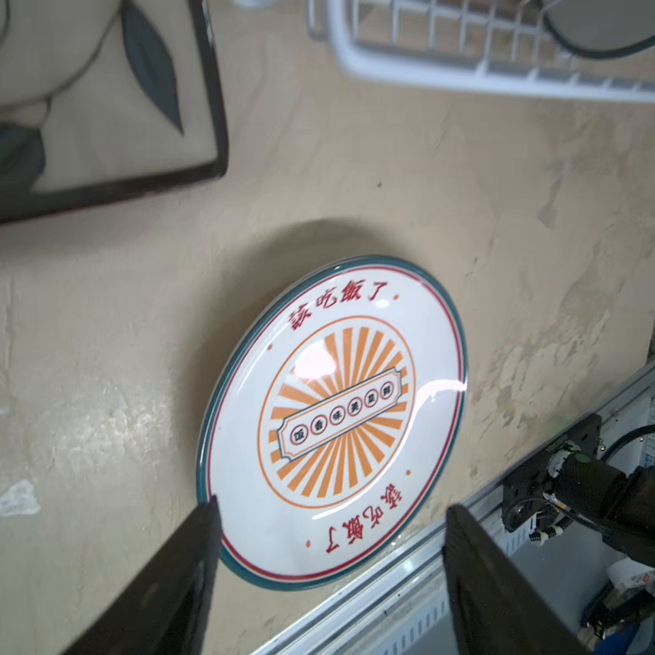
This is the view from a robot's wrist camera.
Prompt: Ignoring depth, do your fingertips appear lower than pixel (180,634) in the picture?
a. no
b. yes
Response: a.

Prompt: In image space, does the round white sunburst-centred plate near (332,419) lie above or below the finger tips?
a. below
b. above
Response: b.

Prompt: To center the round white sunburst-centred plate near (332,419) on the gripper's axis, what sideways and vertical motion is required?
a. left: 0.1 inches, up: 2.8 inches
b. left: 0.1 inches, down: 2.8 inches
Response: b.

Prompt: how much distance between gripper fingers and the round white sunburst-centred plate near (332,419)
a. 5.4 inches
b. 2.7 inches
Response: a.

